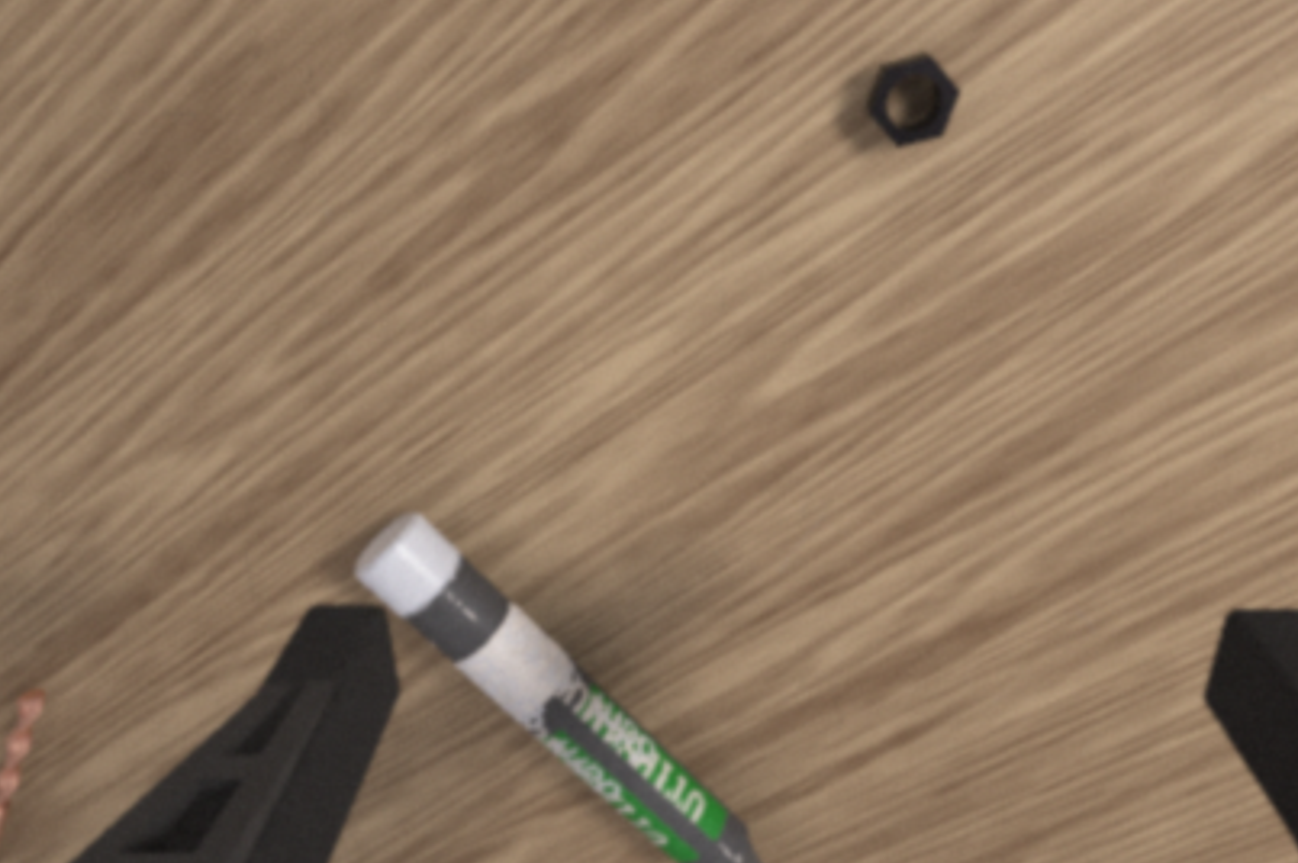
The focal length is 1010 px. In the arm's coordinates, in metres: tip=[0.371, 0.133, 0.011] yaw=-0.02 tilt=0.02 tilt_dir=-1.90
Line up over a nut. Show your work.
Nut: pixel (932, 117)
Where the gripper would land: (768, 382)
Offset right in the picture ≈ 0.026 m
Offset up in the picture ≈ 0.050 m
Picture right, in the arm's axes = (cos(yaw), sin(yaw)) = (cos(-0.02), sin(-0.02)) = (1.000, -0.020)
Picture up, in the arm's axes = (-sin(yaw), cos(yaw)) = (0.020, 1.000)
Move = offset right × picture right + offset up × picture up = 0.026 × (1.000, -0.020) + 0.050 × (0.020, 1.000) = (0.027, 0.049) m
Goal = tip + move = (0.371, 0.133) + (0.027, 0.049) = (0.398, 0.182) m
Distance to move = √(0.027² + 0.049²) = 0.056 m
Lined up to begin with (within 0.02 m)? 0.056 ≥ 0.02, so no
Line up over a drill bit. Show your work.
Drill bit: pixel (4, 793)
Where the gripper would land: (768, 382)
Offset right in the picture ≈ -0.185 m
Offset up in the picture ≈ -0.108 m
Picture right, in the arm's axes = (cos(yaw), sin(yaw)) = (cos(-0.02), sin(-0.02)) = (1.000, -0.020)
Picture up, in the arm's axes = (-sin(yaw), cos(yaw)) = (0.020, 1.000)
Move = offset right × picture right + offset up × picture up = -0.185 × (1.000, -0.020) + (-0.108) × (0.020, 1.000) = (-0.187, -0.104) m
Goal = tip + move = (0.371, 0.133) + (-0.187, -0.104) = (0.184, 0.029) m
Distance to move = √((-0.187)² + (-0.104)²) = 0.214 m
Lined up to begin with (within 0.02 m)? 0.214 ≥ 0.02, so no
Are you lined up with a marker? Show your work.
Marker: pixel (562, 703)
Where the gripper would land: (768, 382)
Offset right in the picture ≈ -0.043 m
Offset up in the picture ≈ -0.068 m
Picture right, in the arm's axes = (cos(yaw), sin(yaw)) = (cos(-0.02), sin(-0.02)) = (1.000, -0.020)
Picture up, in the arm's axes = (-sin(yaw), cos(yaw)) = (0.020, 1.000)
Move = offset right × picture right + offset up × picture up = -0.043 × (1.000, -0.020) + (-0.068) × (0.020, 1.000) = (-0.044, -0.067) m
Goal = tip + move = (0.371, 0.133) + (-0.044, -0.067) = (0.327, 0.066) m
Distance to move = √((-0.044)² + (-0.067)²) = 0.080 m
Lined up (within 0.02 m)? 0.080 ≥ 0.02, so no
